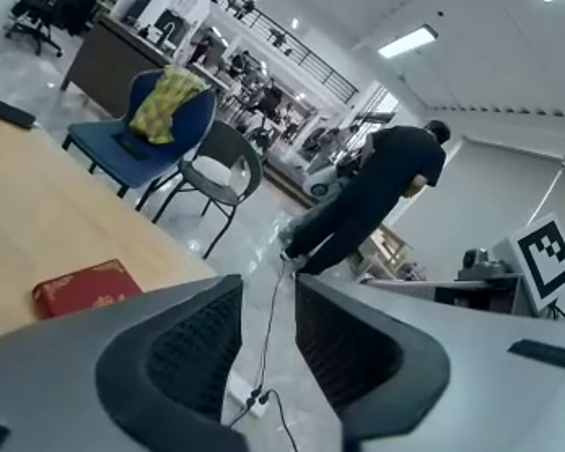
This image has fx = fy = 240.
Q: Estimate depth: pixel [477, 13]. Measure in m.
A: 1.37 m.
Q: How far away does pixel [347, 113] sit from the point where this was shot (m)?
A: 3.98 m.
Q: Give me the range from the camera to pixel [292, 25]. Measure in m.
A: 3.29 m.
